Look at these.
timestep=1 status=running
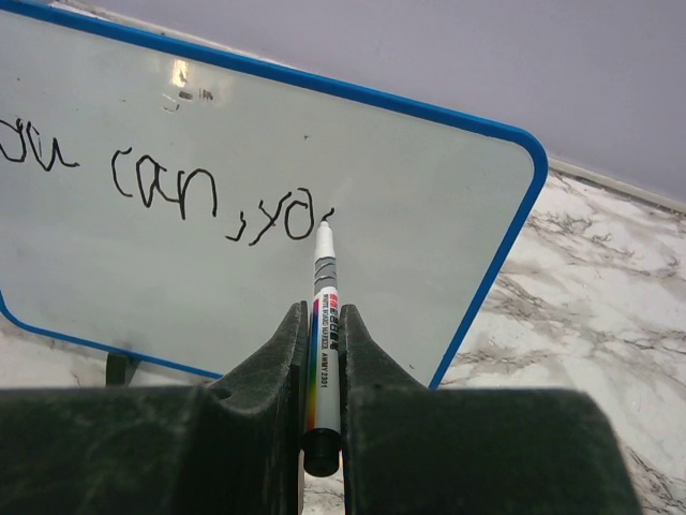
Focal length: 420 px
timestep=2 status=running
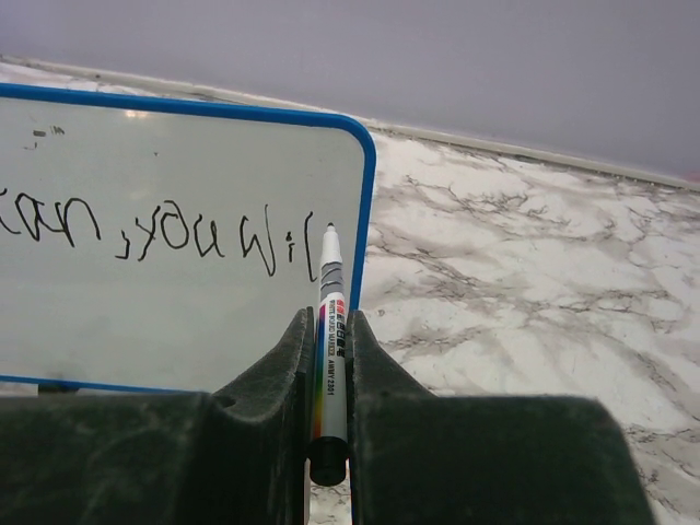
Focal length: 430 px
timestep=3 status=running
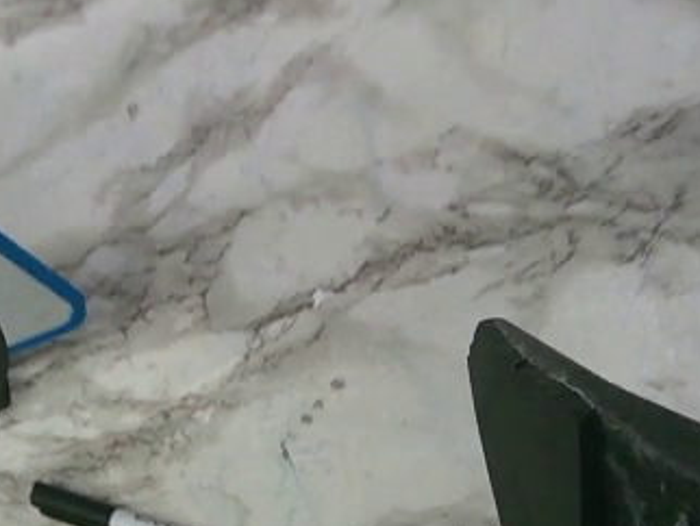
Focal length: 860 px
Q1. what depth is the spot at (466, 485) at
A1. 33.4 cm

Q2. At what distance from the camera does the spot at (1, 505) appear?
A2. 38.1 cm

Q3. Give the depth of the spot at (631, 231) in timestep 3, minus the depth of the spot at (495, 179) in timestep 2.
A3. -20.2 cm

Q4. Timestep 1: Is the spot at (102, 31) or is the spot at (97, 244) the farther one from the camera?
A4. the spot at (97, 244)

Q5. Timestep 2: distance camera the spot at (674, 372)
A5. 38.0 cm

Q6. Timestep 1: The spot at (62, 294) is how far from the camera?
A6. 26.9 cm

